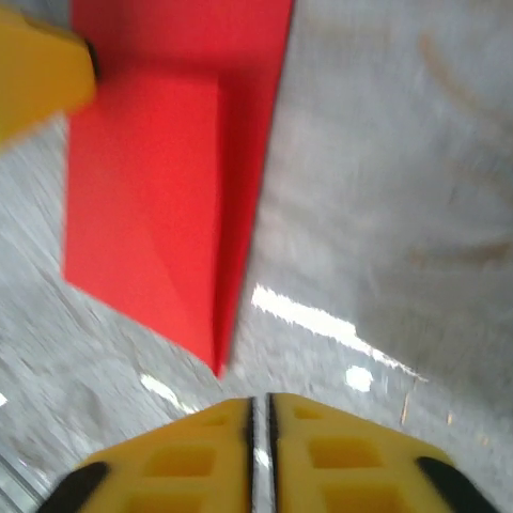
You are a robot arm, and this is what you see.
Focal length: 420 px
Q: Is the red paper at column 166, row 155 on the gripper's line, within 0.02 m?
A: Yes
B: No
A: B
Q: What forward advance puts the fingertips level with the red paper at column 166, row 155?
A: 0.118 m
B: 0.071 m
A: B
